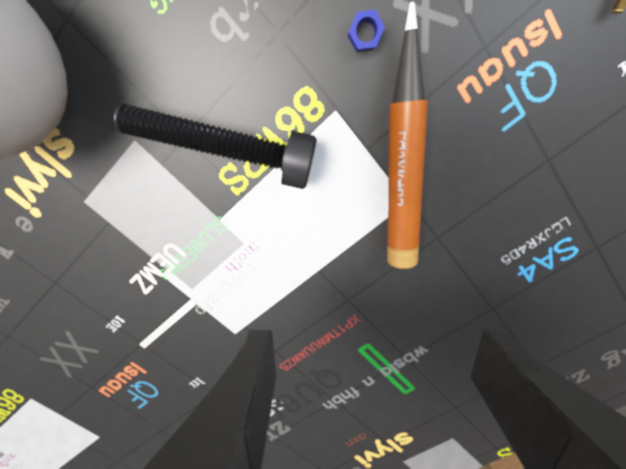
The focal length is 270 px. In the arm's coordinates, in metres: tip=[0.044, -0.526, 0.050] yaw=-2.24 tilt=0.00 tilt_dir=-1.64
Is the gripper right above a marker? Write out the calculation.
Marker: pixel (406, 152)
Going straight down, the gripper lands at: (351, 262)
Error right in the picture ≈ 0.016 m
Error up in the picture ≈ 0.048 m
Picture right, in the arm's axes = (cos(yaw), sin(yaw)) = (cos(-2.24), sin(-2.24)) = (-0.620, -0.784)
Picture up, in the arm's axes = (-sin(yaw), cos(yaw)) = (0.784, -0.620)
Move = error right × picture right + error up × picture up = 0.016 × (-0.620, -0.784) + 0.048 × (0.784, -0.620) = (0.028, -0.042) m
Goal = tip + move = (0.044, -0.526) + (0.028, -0.042) = (0.072, -0.568) m
Distance to move = √(0.028² + (-0.042)²) = 0.050 m
Lined up (within 0.02 m)? 0.050 ≥ 0.02, so no
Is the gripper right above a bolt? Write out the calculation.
Bolt: pixel (222, 142)
Going straight down, the gripper lands at: (351, 262)
Error right in the picture ≈ -0.047 m
Error up in the picture ≈ 0.052 m
Picture right, in the arm's axes = (cos(yaw), sin(yaw)) = (cos(-2.24), sin(-2.24)) = (-0.620, -0.784)
Picture up, in the arm's axes = (-sin(yaw), cos(yaw)) = (0.784, -0.620)
Move = error right × picture right + error up × picture up = -0.047 × (-0.620, -0.784) + 0.052 × (0.784, -0.620) = (0.070, 0.005) m
Goal = tip + move = (0.044, -0.526) + (0.070, 0.005) = (0.114, -0.521) m
Distance to move = √(0.070² + 0.005²) = 0.070 m
Lined up (within 0.02 m)? 0.070 ≥ 0.02, so no
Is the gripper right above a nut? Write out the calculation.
Nut: pixel (373, 22)
Going straight down, the gripper lands at: (351, 262)
Error right in the picture ≈ 0.003 m
Error up in the picture ≈ 0.087 m
Picture right, in the arm's axes = (cos(yaw), sin(yaw)) = (cos(-2.24), sin(-2.24)) = (-0.620, -0.784)
Picture up, in the arm's axes = (-sin(yaw), cos(yaw)) = (0.784, -0.620)
Move = error right × picture right + error up × picture up = 0.003 × (-0.620, -0.784) + 0.087 × (0.784, -0.620) = (0.066, -0.056) m
Goal = tip + move = (0.044, -0.526) + (0.066, -0.056) = (0.110, -0.582) m
Distance to move = √(0.066² + (-0.056)²) = 0.087 m
Lined up (within 0.02 m)? 0.087 ≥ 0.02, so no
